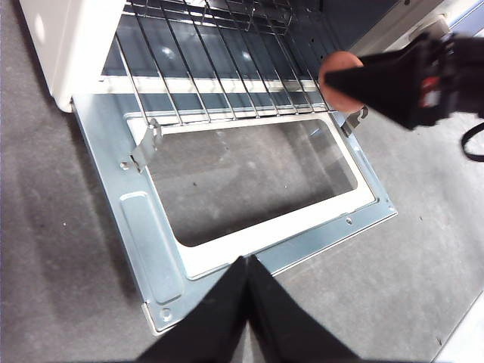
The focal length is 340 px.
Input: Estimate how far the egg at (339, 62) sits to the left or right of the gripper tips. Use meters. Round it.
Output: Something like 0.08 meters to the right.
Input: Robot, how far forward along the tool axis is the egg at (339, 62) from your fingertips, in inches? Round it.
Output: Around 9 inches forward.
